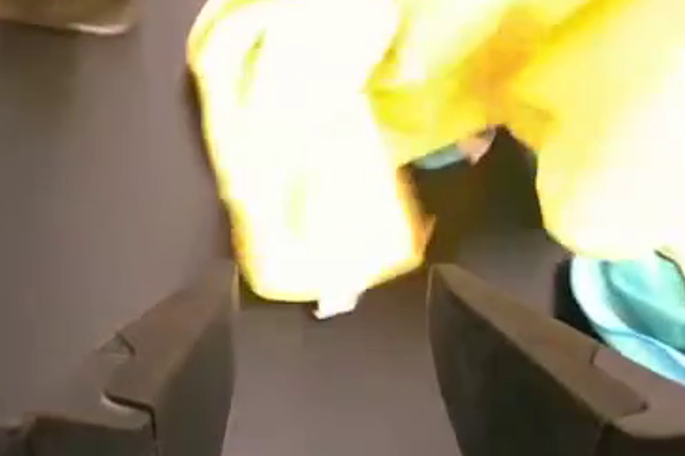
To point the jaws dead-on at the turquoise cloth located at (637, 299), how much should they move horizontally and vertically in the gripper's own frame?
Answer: 212 mm right, 145 mm down
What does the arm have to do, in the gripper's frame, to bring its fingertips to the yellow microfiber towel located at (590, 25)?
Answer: 143 mm right, 23 mm up, 212 mm forward
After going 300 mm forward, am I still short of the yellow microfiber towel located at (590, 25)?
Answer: no
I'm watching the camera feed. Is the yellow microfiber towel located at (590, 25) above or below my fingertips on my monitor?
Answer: above
